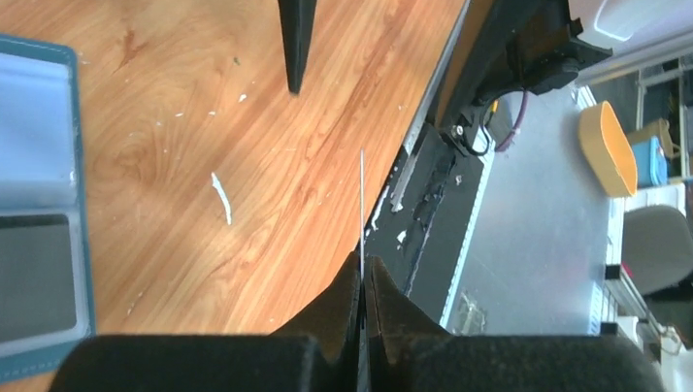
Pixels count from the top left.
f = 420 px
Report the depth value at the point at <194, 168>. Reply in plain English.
The camera depth at the point at <194, 168> is 26.0 cm.

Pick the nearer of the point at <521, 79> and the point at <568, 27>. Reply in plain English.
The nearer to the camera, of the point at <521, 79> and the point at <568, 27>, is the point at <568, 27>.

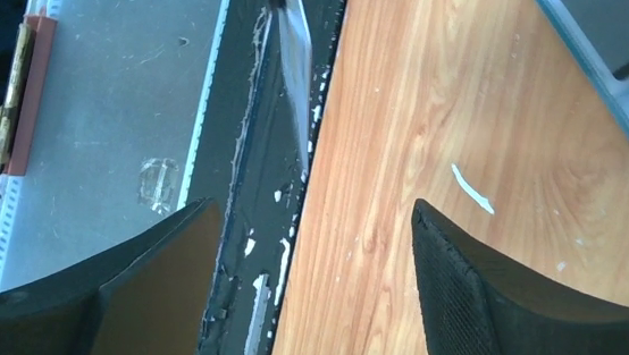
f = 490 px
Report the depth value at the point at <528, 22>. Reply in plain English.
The camera depth at the point at <528, 22> is 24.2 cm.

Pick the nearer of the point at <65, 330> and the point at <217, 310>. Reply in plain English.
The nearer to the camera, of the point at <65, 330> and the point at <217, 310>, is the point at <65, 330>.

